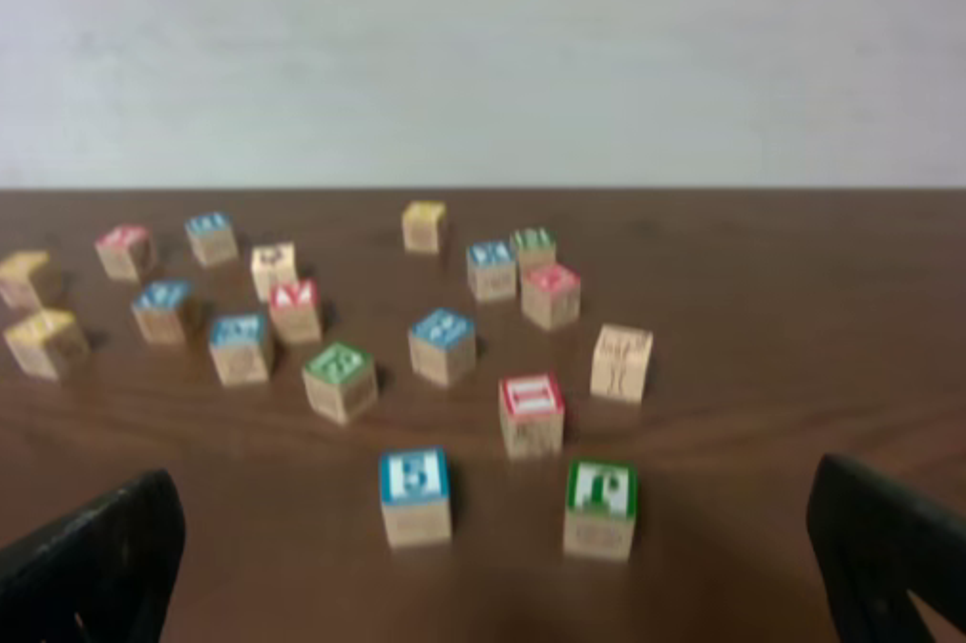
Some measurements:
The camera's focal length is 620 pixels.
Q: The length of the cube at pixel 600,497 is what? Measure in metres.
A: 0.041m
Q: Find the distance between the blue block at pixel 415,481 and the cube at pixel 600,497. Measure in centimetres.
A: 8.3cm
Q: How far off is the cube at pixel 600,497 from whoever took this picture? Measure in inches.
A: 10.6in
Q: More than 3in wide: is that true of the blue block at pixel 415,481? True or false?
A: false
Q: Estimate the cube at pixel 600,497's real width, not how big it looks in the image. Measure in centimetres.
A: 2.8cm
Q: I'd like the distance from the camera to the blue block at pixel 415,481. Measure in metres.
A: 0.280m
